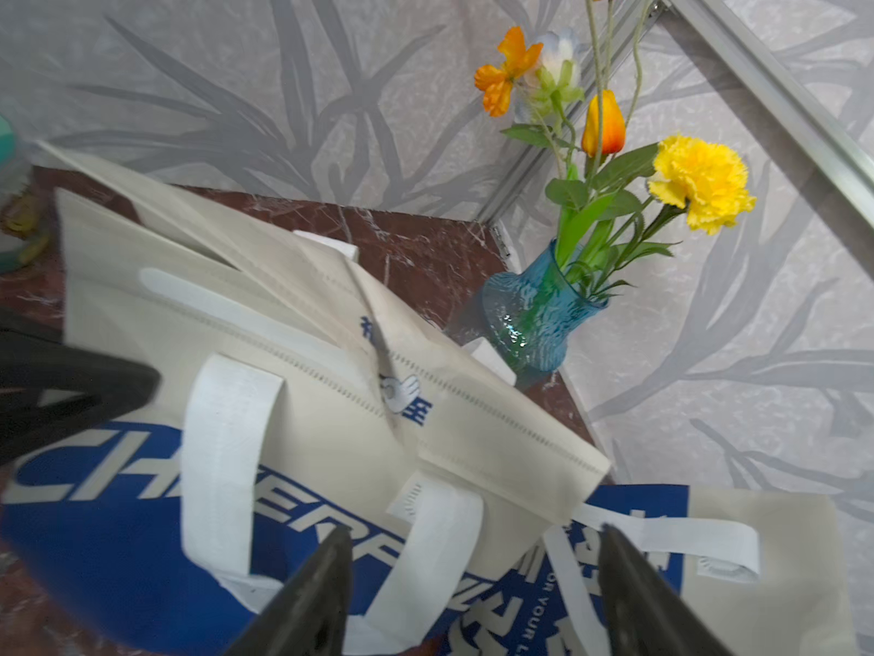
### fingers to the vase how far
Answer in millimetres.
The vase is located 304 millimeters from the end effector's fingertips.

